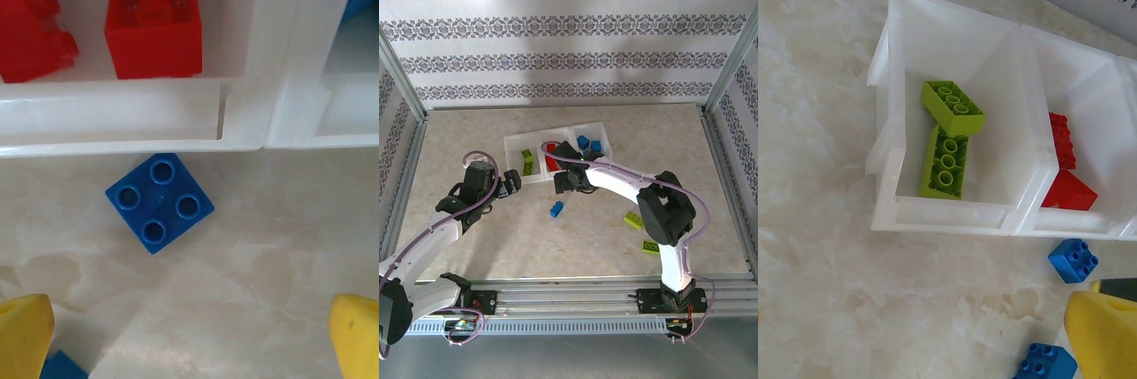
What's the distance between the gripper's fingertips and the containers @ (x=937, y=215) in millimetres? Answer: 138 millimetres
